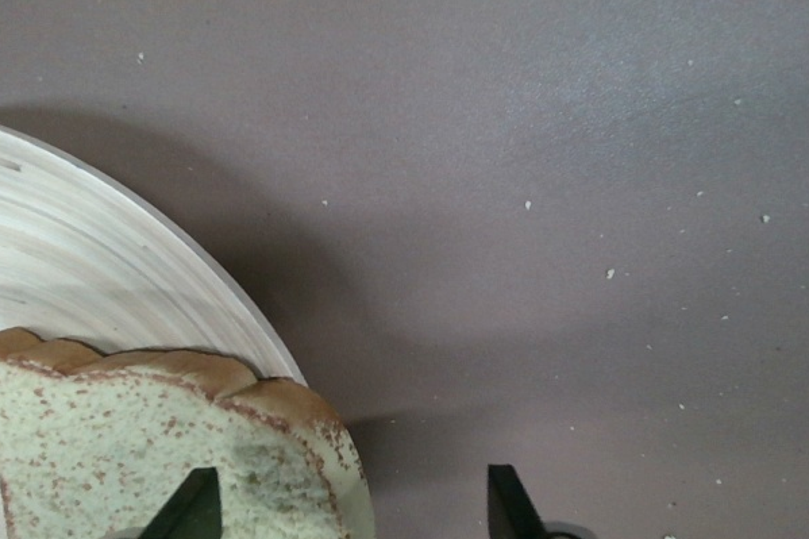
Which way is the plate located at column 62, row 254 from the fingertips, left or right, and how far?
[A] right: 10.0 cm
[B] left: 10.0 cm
[B] left: 10.0 cm
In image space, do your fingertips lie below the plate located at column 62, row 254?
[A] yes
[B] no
[A] yes
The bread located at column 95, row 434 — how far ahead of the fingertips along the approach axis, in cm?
0.7 cm
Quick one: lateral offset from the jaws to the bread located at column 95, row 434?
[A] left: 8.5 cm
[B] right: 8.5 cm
[A] left: 8.5 cm
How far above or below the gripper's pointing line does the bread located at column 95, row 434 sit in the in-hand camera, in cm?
up: 1.2 cm
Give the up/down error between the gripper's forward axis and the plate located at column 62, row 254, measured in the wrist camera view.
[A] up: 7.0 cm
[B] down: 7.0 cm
[A] up: 7.0 cm
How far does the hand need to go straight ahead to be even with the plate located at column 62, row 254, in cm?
2.2 cm
